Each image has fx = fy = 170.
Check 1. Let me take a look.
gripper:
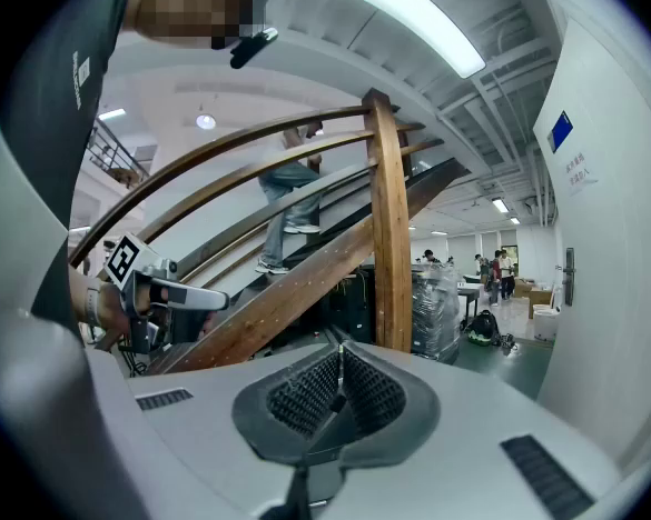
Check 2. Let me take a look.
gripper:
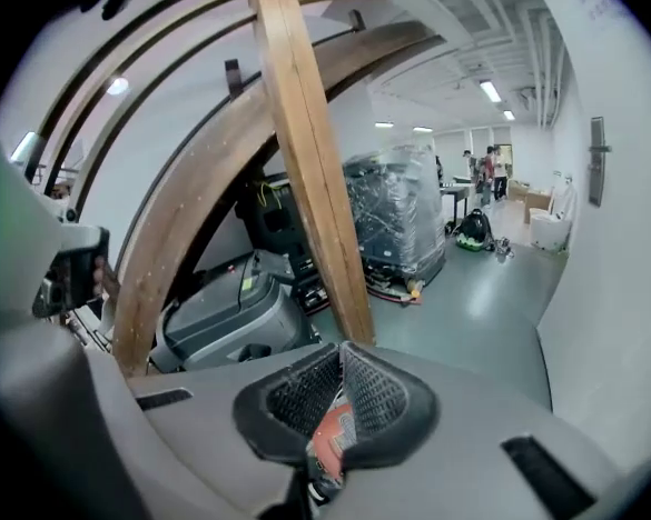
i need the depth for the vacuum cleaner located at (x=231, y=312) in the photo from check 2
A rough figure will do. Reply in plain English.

The estimated depth of the vacuum cleaner located at (x=231, y=312) in the photo from check 2 from the camera is 51cm.

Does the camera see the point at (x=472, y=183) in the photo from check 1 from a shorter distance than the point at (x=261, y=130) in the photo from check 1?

No

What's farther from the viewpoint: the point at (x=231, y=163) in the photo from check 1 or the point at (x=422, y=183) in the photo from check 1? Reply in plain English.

Of the point at (x=231, y=163) in the photo from check 1 and the point at (x=422, y=183) in the photo from check 1, the one sitting further away is the point at (x=231, y=163) in the photo from check 1.

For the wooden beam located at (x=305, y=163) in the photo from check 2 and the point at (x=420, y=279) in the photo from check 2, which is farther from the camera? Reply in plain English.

Comparing the wooden beam located at (x=305, y=163) in the photo from check 2 with the point at (x=420, y=279) in the photo from check 2, the object at greater depth is the point at (x=420, y=279) in the photo from check 2.

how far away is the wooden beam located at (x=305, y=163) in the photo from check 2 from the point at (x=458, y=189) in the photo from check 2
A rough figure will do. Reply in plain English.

The direct distance between the point at (x=458, y=189) in the photo from check 2 and the wooden beam located at (x=305, y=163) in the photo from check 2 works out to 254cm.

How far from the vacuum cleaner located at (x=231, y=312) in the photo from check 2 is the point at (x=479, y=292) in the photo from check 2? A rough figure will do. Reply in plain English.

The direct distance between the point at (x=479, y=292) in the photo from check 2 and the vacuum cleaner located at (x=231, y=312) in the photo from check 2 works out to 163cm.

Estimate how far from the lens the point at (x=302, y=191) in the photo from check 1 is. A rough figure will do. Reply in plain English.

The depth of the point at (x=302, y=191) in the photo from check 1 is 72cm.

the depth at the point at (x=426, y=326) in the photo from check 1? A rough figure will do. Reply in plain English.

The camera sees the point at (x=426, y=326) in the photo from check 1 at a depth of 121cm.

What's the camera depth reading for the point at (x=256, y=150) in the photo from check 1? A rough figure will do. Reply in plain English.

The point at (x=256, y=150) in the photo from check 1 has a depth from the camera of 188cm.

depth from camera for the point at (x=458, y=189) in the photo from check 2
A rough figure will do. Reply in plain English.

The distance between the lens and the point at (x=458, y=189) in the photo from check 2 is 190cm.

